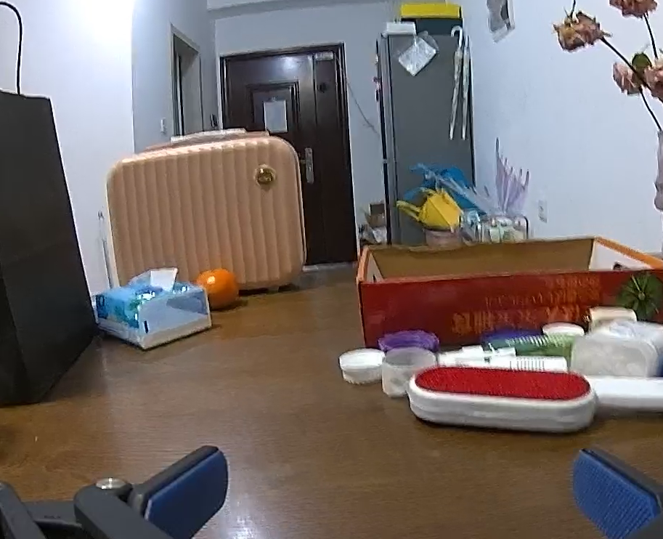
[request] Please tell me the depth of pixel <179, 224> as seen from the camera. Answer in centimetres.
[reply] Around 80.9 centimetres.
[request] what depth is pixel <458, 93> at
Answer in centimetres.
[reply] Around 324.8 centimetres.
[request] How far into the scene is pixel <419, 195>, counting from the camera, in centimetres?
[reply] Around 320.8 centimetres.
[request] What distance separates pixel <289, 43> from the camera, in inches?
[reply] Around 189.9 inches.
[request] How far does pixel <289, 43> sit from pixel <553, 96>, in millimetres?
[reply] Around 3481 millimetres.
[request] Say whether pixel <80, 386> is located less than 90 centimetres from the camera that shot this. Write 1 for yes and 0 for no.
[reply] 1
